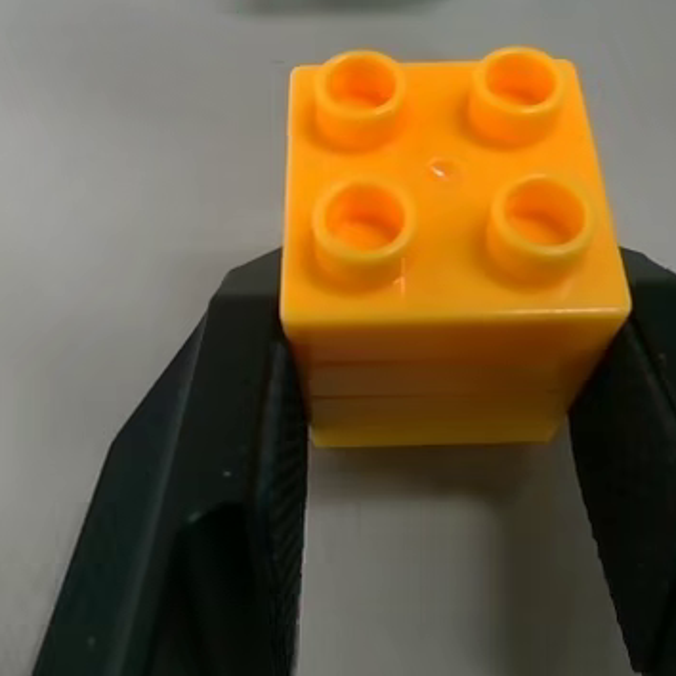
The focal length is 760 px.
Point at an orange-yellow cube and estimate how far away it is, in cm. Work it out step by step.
Location: (451, 237)
Opposite edges: (287, 208), (611, 223)
Apparent size = √((611 − 287)² + (223 − 208)²) = 324 px
Physical size ≈ 3.3 cm
Depth = focal length × physical size / apparent size = 760 × 3.3 / 324 = 7.7 cm
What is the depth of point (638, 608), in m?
0.07
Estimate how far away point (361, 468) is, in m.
0.09
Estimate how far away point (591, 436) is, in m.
0.08
